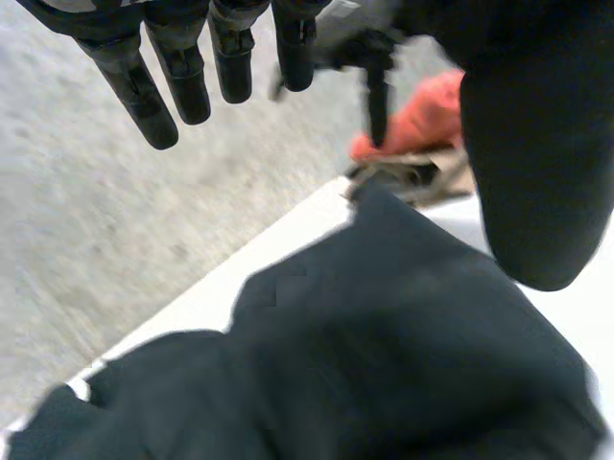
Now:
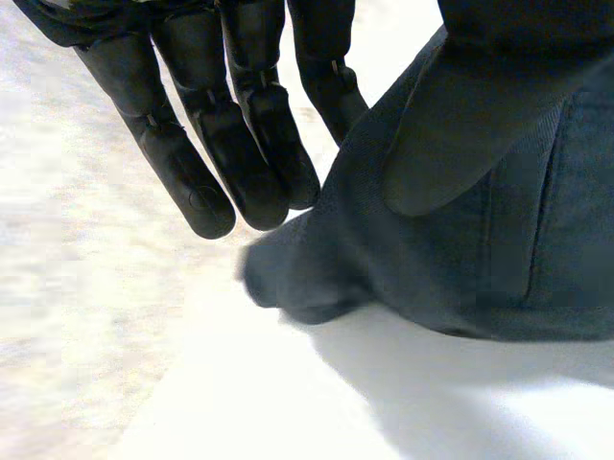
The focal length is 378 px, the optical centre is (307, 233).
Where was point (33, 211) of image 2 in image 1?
out of view
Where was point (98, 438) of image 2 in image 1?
out of view
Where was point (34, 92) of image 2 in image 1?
out of view
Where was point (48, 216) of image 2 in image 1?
out of view
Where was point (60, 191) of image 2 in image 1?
out of view
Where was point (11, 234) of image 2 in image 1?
out of view
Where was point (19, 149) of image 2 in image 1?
out of view
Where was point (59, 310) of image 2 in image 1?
out of view
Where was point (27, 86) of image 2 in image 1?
out of view
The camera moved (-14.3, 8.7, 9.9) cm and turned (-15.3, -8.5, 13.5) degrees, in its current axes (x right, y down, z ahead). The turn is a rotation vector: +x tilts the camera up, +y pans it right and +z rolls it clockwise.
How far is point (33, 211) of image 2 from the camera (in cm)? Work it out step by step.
Same point in image 1: out of view, so can't triangulate
Depth ≈ 43.5 cm
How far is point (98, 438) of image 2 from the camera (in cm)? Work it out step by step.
Same point in image 1: out of view, so can't triangulate
Depth ≈ 47.9 cm
